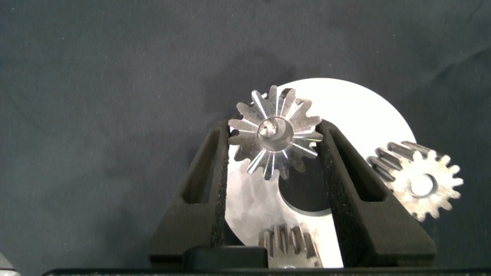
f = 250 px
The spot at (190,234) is 11.0 cm above the table.
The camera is 17.0 cm above the table.
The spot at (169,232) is 11.0 cm above the table.
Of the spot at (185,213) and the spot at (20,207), the spot at (185,213) is higher.
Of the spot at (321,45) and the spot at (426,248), the spot at (426,248) is higher.
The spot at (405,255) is 11.3 cm above the table.
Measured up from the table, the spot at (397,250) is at 11.2 cm.
